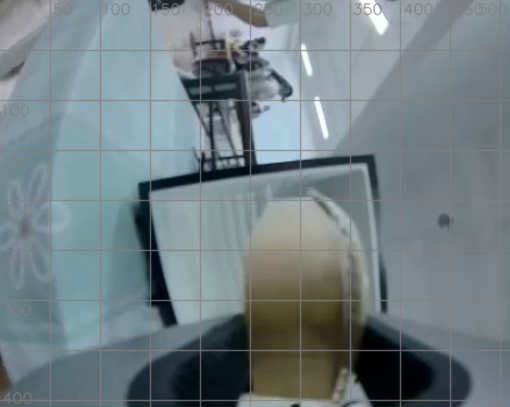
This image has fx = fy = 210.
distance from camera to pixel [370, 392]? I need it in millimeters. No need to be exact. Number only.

68

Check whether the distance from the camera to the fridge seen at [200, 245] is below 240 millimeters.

nope

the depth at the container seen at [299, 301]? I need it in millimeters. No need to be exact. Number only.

88

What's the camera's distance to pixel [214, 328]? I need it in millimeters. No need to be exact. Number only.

84

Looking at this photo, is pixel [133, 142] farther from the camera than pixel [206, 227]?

nope

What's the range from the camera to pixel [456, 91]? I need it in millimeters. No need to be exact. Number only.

1058

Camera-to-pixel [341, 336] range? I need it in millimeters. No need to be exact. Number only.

82

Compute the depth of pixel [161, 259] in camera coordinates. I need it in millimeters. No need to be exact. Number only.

366

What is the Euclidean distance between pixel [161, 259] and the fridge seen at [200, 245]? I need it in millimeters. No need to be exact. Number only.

206

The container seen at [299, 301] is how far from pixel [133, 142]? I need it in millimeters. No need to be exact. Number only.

440

